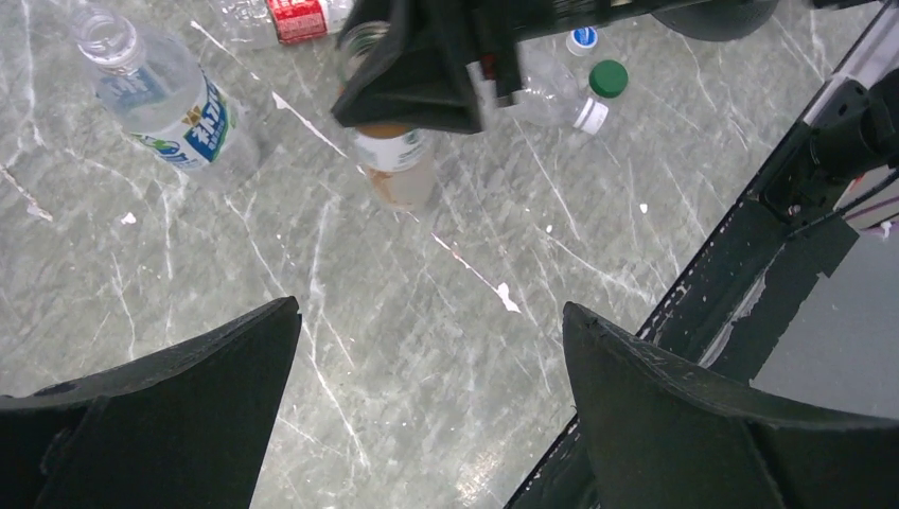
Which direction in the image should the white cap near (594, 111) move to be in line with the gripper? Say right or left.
Left
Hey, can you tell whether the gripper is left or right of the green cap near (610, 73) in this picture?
Left
